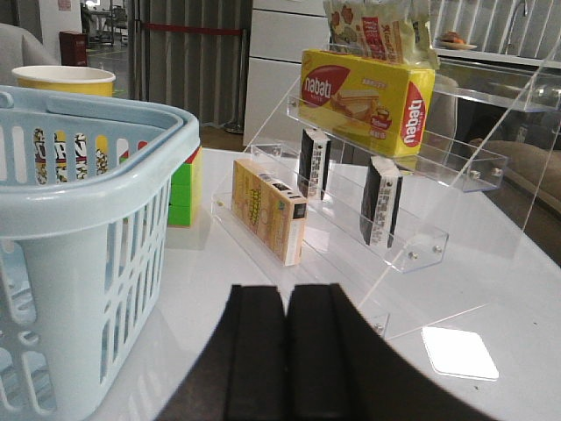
[INFO] point column 150, row 231 depth estimate: 33.6 centimeters
[INFO] point column 381, row 93 depth estimate: 45.6 centimeters
[INFO] point column 206, row 395 depth estimate: 7.3 centimeters
[INFO] point column 387, row 21 depth estimate: 47.8 centimeters
[INFO] point column 441, row 307 depth estimate: 46.5 centimeters
[INFO] point column 287, row 388 depth estimate: 7.9 centimeters
[INFO] sensor-to-point column 26, row 139 distance: 39.6 centimeters
